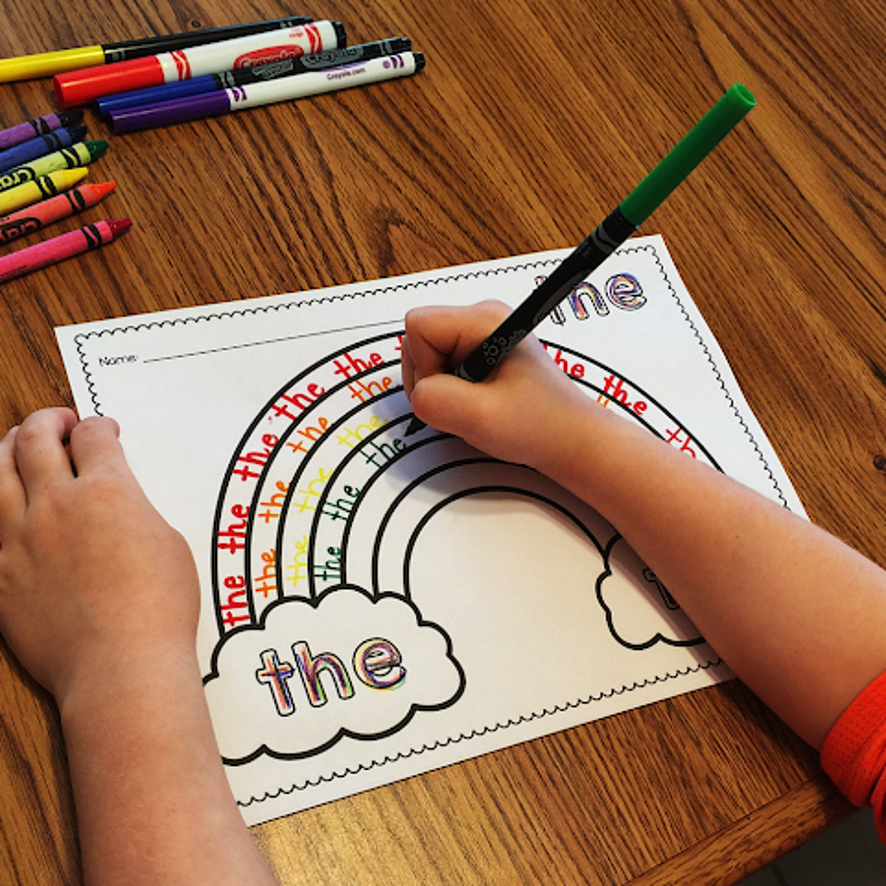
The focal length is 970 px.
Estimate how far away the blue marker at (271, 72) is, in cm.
68.0
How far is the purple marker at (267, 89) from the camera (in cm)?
68.2
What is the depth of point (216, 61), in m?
0.665
